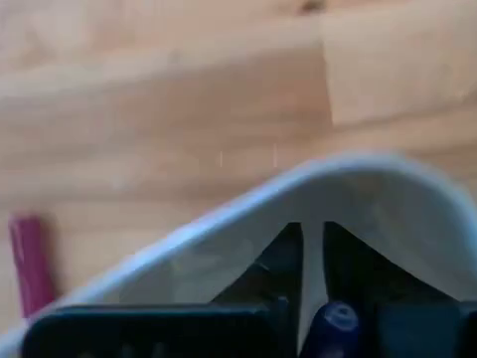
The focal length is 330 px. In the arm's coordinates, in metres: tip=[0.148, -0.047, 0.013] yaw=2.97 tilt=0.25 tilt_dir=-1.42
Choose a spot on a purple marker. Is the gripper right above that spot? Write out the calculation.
Purple marker: at (333, 320)
Going straight down, the gripper lands at: (314, 214)
Gap right in the image ≈ 0.003 m
Gap up in the image ≈ -0.005 m
Image right, in the arm's axes = (cos(yaw), sin(yaw)) = (cos(2.97), sin(2.97)) = (-0.985, 0.171)
Image up, in the arm's axes = (-sin(yaw), cos(yaw)) = (-0.171, -0.985)
Move = gap right · image right + gap up · image up = 0.003 · (-0.985, 0.171) + (-0.005) · (-0.171, -0.985) = (-0.002, 0.005) m
New position = tip + move = (0.148, -0.047) + (-0.002, 0.005) = (0.146, -0.042) m
Distance to move = √((-0.002)² + 0.005²) = 0.005 m
Lined up (within 0.02 m)? 0.005 < 0.02, so yes
